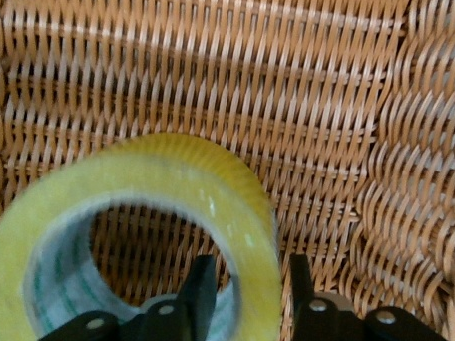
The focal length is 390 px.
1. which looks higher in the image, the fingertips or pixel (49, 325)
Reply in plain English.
In the image, the fingertips appear higher than pixel (49, 325).
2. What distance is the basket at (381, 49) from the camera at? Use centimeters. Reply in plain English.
Looks like 16.9 centimetres.
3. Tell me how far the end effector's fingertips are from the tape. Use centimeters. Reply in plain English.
Close to 8.3 centimetres.
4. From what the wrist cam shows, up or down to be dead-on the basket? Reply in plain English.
Up, in the camera frame.
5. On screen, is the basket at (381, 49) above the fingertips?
Yes.
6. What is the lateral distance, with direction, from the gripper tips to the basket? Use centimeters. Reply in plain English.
About 5.7 centimetres right.
